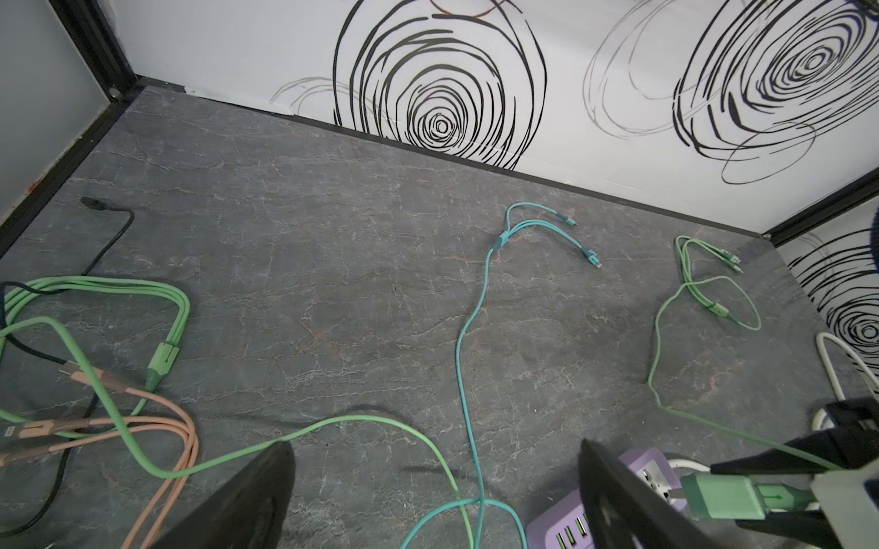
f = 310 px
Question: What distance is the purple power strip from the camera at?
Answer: 24.8 centimetres

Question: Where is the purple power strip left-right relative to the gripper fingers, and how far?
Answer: 9.9 centimetres to the right

